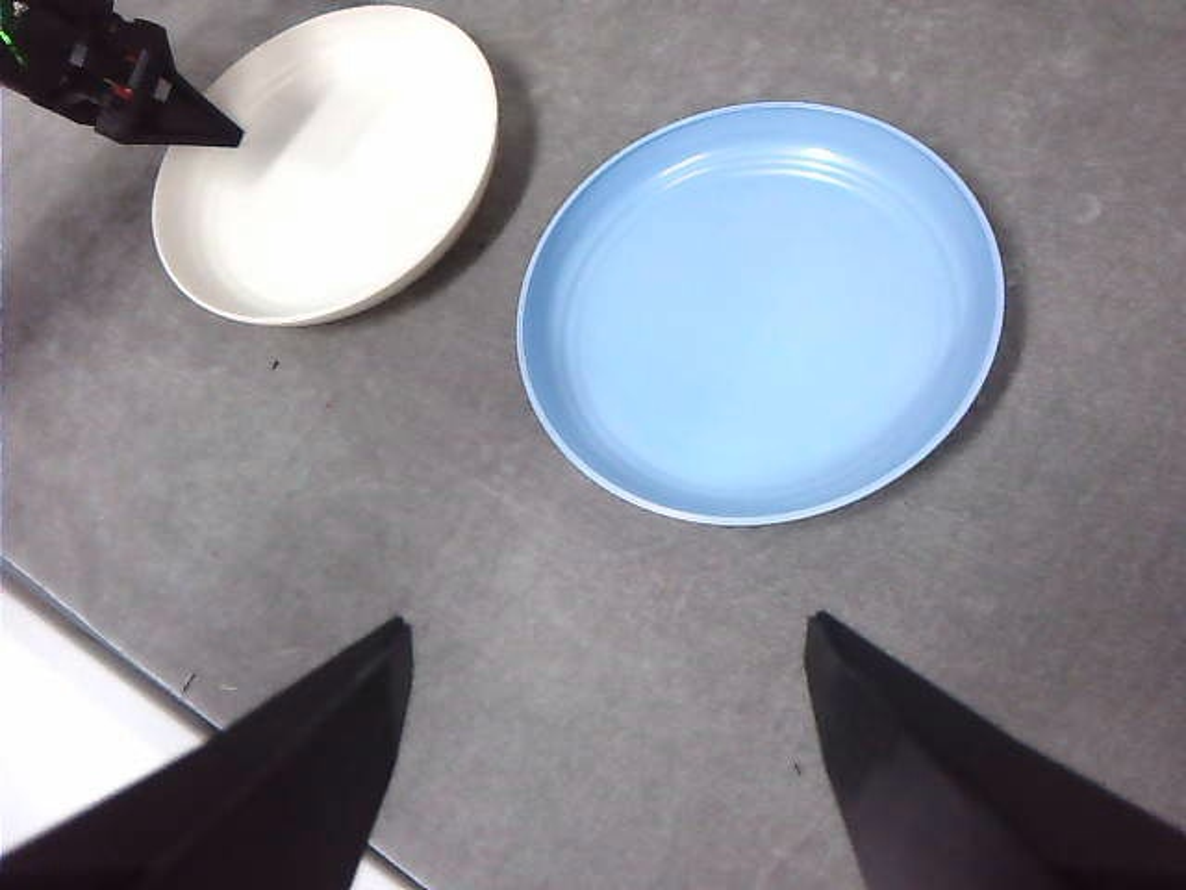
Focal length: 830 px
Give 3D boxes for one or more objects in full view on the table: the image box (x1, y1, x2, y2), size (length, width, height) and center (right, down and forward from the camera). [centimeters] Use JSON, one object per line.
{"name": "blue plate", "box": [519, 102, 1004, 525], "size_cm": [19.5, 19.3, 2.3], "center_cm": [6.7, -5.9, 36.3]}

